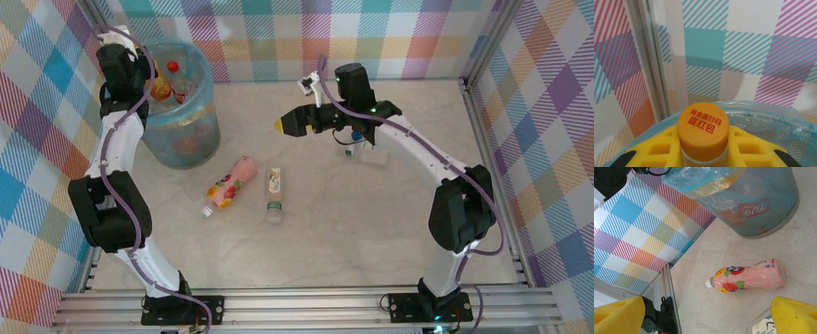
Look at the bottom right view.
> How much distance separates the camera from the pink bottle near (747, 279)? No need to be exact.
13 inches
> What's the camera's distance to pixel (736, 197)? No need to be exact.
12 inches
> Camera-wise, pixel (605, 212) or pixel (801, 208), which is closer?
pixel (801, 208)
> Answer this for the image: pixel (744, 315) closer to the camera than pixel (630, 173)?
yes
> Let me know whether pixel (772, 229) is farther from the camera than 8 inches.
yes
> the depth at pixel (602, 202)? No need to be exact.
11 inches
